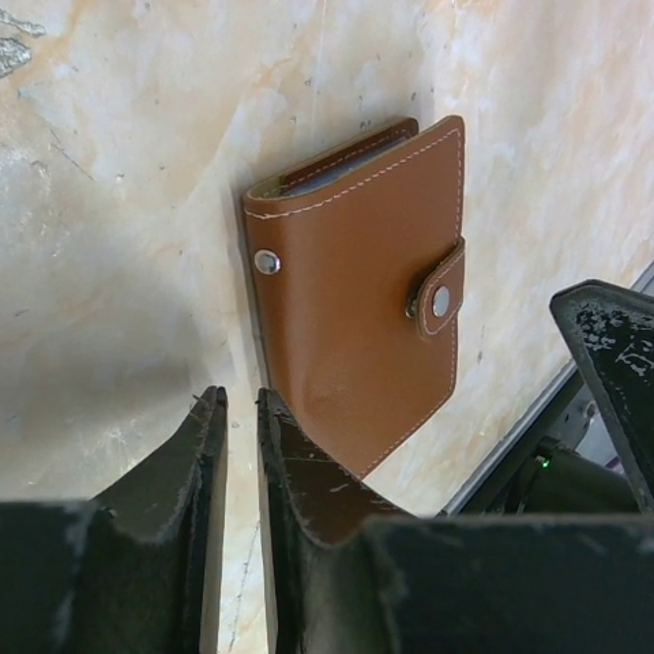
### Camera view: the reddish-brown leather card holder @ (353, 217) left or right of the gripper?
Right

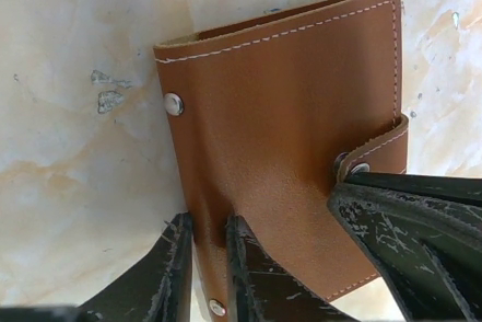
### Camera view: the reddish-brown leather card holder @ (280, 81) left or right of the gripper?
Right

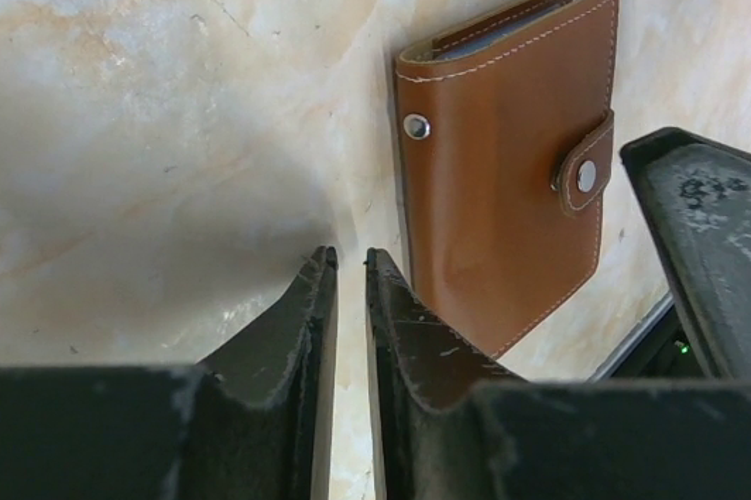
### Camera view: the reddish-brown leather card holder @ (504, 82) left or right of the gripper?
Right

